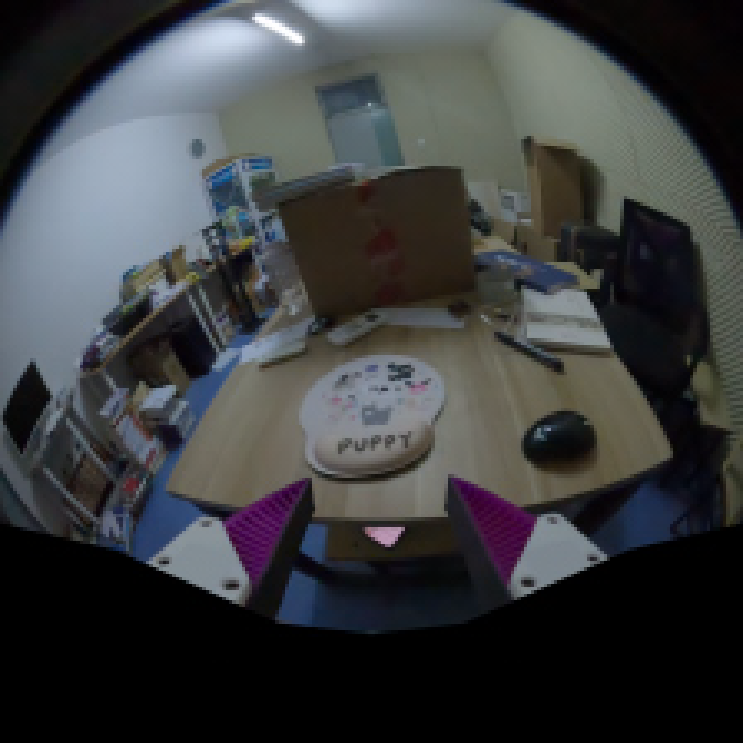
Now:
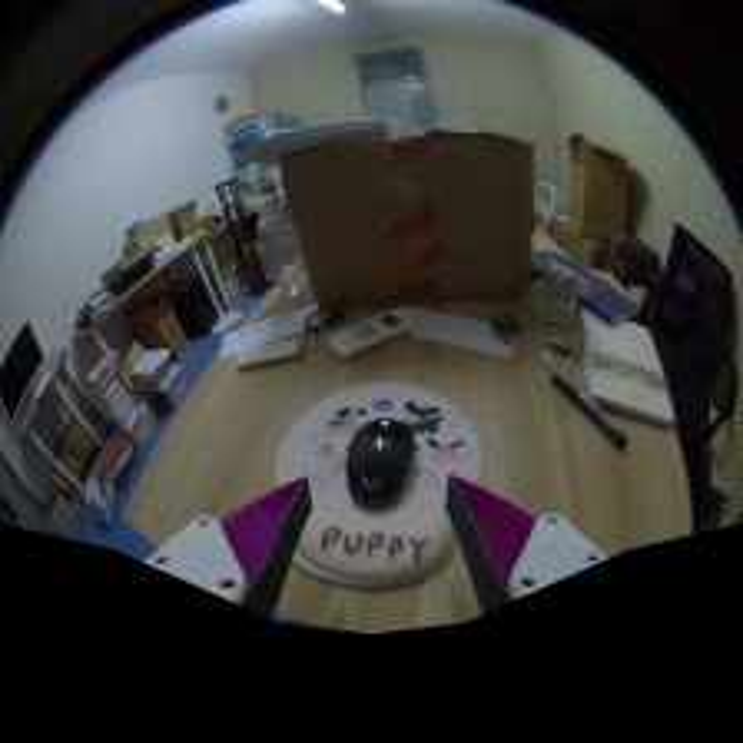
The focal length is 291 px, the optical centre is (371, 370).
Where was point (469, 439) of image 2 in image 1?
[434, 377]
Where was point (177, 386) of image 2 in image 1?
[186, 419]
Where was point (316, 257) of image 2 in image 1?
[311, 277]
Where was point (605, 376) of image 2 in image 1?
[539, 326]
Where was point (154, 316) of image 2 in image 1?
[156, 357]
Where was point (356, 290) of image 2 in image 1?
[343, 300]
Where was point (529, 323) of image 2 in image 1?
[476, 303]
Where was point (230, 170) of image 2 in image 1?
[211, 214]
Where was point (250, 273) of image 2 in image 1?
[241, 312]
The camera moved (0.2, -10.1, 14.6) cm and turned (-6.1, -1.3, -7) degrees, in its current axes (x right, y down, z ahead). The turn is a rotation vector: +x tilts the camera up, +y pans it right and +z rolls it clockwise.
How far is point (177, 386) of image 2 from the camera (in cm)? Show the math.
Same point in image 1: (186, 419)
Lens distortion: too large to triangulate
Estimated depth ≈ 150.1 cm
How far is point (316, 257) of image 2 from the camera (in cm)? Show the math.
Same point in image 1: (311, 277)
Lens distortion: too large to triangulate
Estimated depth ≈ 48.3 cm
